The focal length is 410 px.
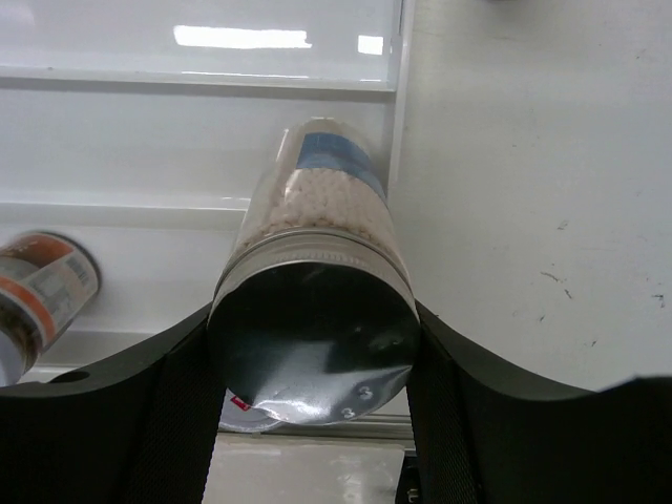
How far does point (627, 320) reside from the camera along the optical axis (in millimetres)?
306

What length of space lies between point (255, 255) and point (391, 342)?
0.043 meters

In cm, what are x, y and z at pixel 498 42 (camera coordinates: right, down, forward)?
(8.9, -11.8, 22.3)

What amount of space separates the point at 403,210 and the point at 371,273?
0.172 metres

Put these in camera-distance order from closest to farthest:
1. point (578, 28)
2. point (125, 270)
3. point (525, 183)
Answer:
point (578, 28)
point (525, 183)
point (125, 270)

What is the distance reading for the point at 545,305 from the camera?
300 millimetres

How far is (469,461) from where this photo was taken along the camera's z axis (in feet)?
0.241

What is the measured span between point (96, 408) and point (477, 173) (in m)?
0.243

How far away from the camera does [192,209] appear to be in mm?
262

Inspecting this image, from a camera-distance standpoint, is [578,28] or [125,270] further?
[125,270]

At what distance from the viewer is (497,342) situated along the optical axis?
1.036ft

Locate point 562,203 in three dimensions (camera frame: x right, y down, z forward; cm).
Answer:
(14.6, -3.6, 26.5)

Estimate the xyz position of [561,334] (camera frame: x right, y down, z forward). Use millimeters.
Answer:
(172, 58, 312)

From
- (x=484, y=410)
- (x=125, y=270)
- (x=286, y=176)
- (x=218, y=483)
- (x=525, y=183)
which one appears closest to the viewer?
(x=484, y=410)

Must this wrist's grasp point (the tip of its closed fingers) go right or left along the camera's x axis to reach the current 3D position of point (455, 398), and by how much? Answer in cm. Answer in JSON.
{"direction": "right", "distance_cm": 3.0}

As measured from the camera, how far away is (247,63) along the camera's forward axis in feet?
0.733

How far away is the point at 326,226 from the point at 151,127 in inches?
6.97

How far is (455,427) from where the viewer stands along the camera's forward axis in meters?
0.082

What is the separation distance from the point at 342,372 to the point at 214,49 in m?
0.192

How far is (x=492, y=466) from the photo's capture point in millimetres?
65

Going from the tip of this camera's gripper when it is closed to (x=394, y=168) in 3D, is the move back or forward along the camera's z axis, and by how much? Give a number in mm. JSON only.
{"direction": "forward", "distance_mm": 104}

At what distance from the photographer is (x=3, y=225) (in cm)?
26.7

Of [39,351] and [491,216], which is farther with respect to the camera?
[491,216]

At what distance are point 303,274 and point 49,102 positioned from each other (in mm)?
224

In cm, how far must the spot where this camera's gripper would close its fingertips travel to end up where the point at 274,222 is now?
4.2

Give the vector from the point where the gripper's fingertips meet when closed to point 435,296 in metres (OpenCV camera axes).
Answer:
(0.078, 0.011, 0.148)

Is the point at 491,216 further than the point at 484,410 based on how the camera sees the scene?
Yes
